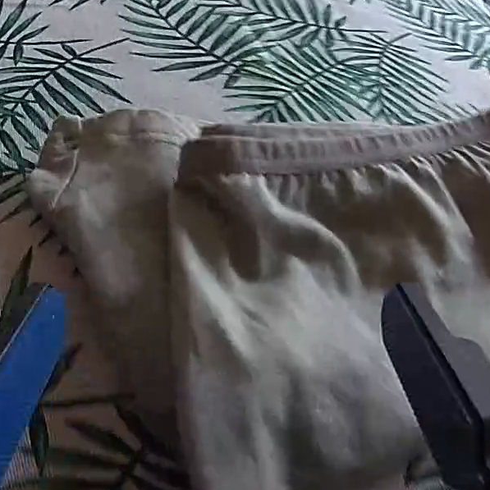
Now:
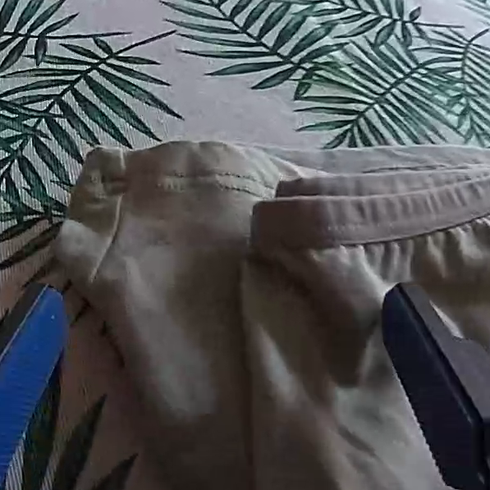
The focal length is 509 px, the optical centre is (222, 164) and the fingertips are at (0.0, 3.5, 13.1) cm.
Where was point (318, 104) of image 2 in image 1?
[244, 92]
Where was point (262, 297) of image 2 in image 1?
[179, 214]
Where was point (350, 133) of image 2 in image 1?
[269, 113]
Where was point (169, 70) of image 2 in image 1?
[122, 67]
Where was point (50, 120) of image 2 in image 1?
[25, 104]
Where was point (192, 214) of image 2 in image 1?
[131, 160]
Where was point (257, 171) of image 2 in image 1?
[182, 131]
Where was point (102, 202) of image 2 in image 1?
[63, 155]
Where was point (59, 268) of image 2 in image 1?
[30, 206]
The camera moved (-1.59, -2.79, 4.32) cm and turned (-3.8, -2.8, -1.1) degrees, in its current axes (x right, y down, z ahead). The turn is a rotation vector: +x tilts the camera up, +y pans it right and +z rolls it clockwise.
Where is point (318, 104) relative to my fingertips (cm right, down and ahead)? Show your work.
In image 1: (244, 92)
Lens distortion: small
Corrected for the turn = (244, 92) rotated by (3.8, 2.8, 1.1) degrees = (271, 58)
Disparity in x = 271 - 318 = -47 px
Pixels from centre = 271 - 222 = 49 px
Depth = (focal length × move right - pixels from centre × move ahead) / disparity = (509 × (-1.59) - 49 × 4.32) / (-47) = (-809.31 - 211.68) / (-47) = -1020.99 / (-47) = 21.7 cm
Right of the camera = (x - centre x) × depth / focal length = (318 - 222) × 21.7 / 509 = 4.1 cm
Down from the camera = (y - centre y) × depth / focal length = (104 - 164) × 21.7 / 509 = -2.6 cm
From the fingertips = (right, down, depth) - fingertips = (4.1, -2.6, 21.7) - (0.0, 3.5, 13.1) = (4.1, -6.1, 8.6) cm
Would the fingertips close on that exact spot? no
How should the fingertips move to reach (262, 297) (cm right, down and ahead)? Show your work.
In image 1: (179, 214)
Lens distortion: small
Corrected for the turn = (179, 214) rotated by (3.8, 2.8, 1.1) degrees = (203, 179)
Disparity in y = 179 - 297 = -118 px
Pixels from centre = 179 - 164 = 15 px
Depth = (focal length × move down - pixels from centre × move ahead) / disparity = (509 × (-2.79) - 15 × 4.32) / (-118) = (-1420.11 - 64.8) / (-118) = -1484.91 / (-118) = 12.6 cm
Right of the camera = (x - centre x) × depth / focal length = (262 - 222) × 12.6 / 509 = 1.0 cm
Down from the camera = (y - centre y) × depth / focal length = (297 - 164) × 12.6 / 509 = 3.3 cm
From the fingertips = (right, down, depth) - fingertips = (1.0, 3.3, 12.6) - (0.0, 3.5, 13.1) = (1.0, -0.2, -0.5) cm
Would the fingertips close on that exact spot? yes
